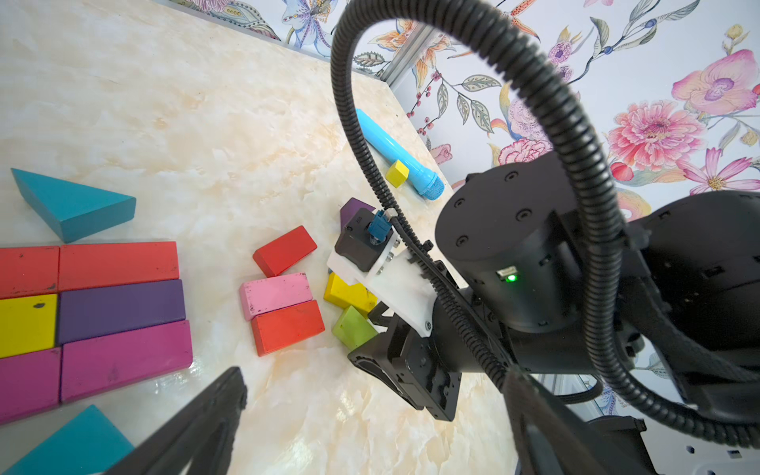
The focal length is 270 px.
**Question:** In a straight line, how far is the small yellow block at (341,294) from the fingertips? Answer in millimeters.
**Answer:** 196 millimeters

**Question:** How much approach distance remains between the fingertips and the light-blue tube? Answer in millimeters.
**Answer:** 421 millimeters

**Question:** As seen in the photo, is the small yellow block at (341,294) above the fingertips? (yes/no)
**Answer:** Yes

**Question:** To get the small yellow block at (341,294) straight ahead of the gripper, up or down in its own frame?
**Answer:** Down

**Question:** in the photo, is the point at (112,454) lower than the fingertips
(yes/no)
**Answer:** Yes

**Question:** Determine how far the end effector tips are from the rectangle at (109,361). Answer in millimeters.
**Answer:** 173 millimeters

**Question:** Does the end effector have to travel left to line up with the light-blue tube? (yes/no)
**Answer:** No

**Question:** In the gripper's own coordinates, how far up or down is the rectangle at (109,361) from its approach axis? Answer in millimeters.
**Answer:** Down: 49 millimeters

